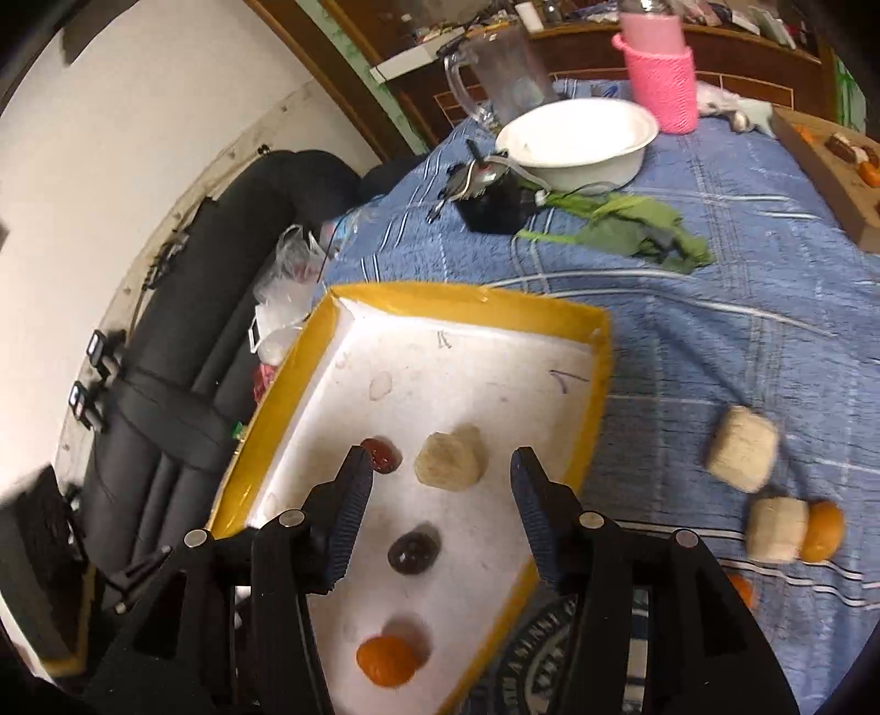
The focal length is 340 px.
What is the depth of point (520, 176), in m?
0.23
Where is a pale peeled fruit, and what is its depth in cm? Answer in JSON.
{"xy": [447, 462], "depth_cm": 16.5}
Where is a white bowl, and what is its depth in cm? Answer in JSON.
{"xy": [584, 145], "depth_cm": 25.2}
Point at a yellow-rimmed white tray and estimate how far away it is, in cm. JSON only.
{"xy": [401, 363], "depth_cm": 25.2}
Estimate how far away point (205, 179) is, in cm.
81.6
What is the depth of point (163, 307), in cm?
69.9
